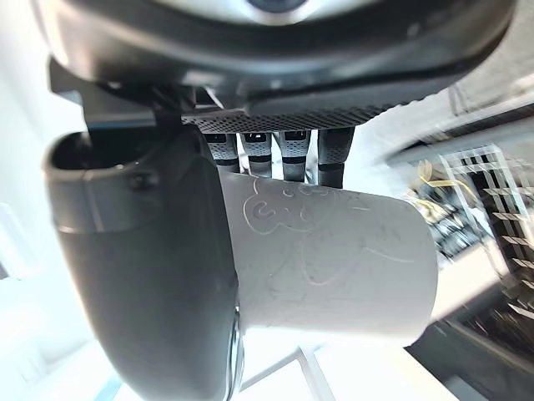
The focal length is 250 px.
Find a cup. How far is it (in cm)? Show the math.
Pixel: (335, 250)
Edge pixels: (313, 339), (335, 189)
Span in pixels = √((335 - 313)² + (339 - 189)²) = 152 px
True span ≈ 5.4 cm
Distance from the camera = focal length × true span / span in pixels = 250 × 5.4 / 152 = 8.9 cm
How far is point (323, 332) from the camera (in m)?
0.084
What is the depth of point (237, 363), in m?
0.079
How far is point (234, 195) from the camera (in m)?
0.093
